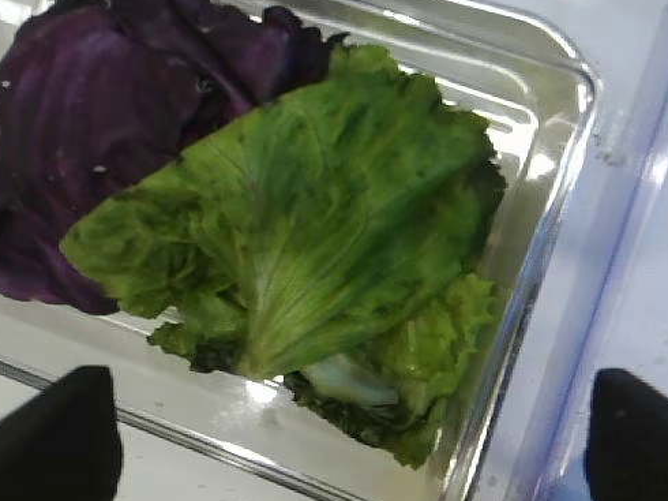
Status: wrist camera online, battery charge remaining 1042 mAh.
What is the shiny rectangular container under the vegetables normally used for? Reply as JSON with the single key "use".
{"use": "holding food"}

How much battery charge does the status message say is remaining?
The remaining battery charge is 1042 mAh.

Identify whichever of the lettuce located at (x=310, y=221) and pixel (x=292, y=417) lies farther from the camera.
pixel (x=292, y=417)

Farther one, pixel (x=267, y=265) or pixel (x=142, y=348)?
pixel (x=142, y=348)

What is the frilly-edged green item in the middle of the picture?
Leafy lettuce

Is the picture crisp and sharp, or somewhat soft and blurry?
Somewhat soft and blurry

